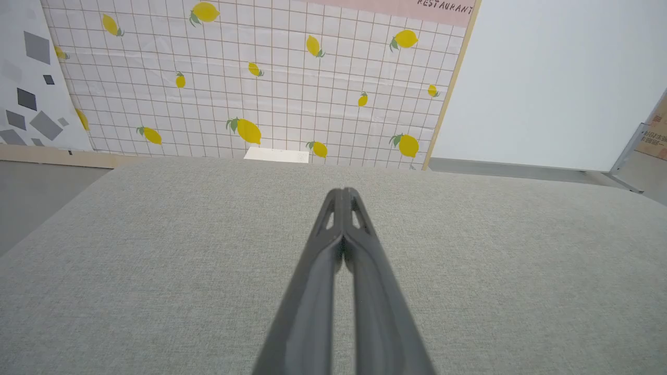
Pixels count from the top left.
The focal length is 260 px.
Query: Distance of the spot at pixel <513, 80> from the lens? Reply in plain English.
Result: Maybe 1.019 m.
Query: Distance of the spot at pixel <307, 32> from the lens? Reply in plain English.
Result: Maybe 0.757 m.
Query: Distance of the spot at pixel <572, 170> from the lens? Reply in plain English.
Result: Maybe 1.310 m.
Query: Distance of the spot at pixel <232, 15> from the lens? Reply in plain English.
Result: Maybe 0.722 m.
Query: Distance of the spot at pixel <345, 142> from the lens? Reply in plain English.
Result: Maybe 0.951 m.
